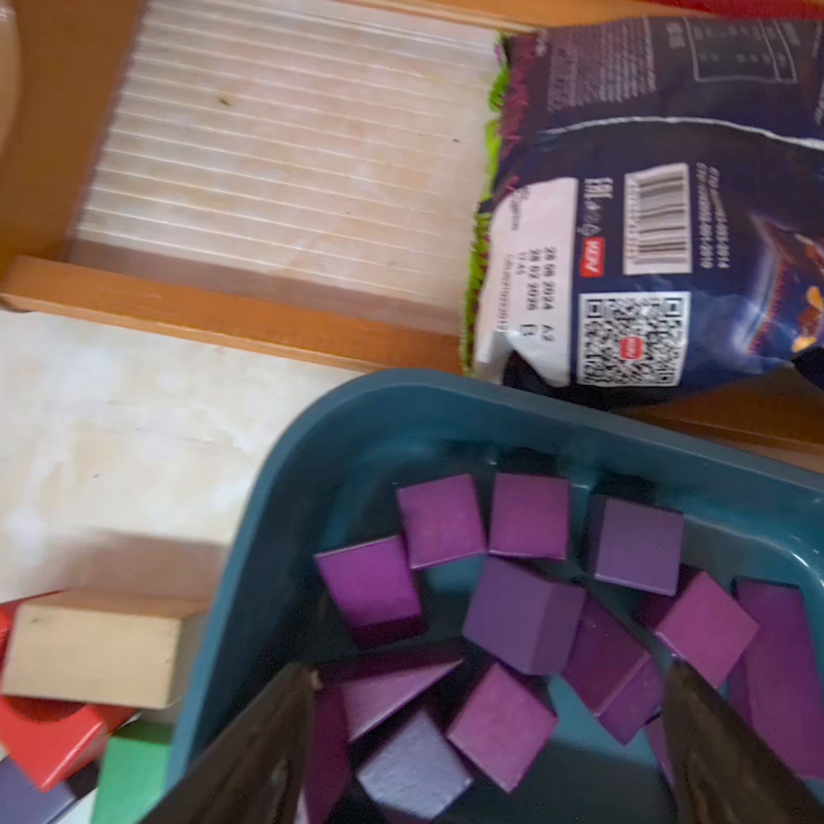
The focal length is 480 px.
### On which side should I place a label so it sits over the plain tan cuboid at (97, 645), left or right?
left

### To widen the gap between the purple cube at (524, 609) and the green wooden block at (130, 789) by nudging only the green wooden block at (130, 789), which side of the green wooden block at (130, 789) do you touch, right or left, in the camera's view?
right

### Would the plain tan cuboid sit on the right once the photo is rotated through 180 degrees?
yes

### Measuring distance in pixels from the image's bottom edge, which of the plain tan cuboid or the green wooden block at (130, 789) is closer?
the green wooden block

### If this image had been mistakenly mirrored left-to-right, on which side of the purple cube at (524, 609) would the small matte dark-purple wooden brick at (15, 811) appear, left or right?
right

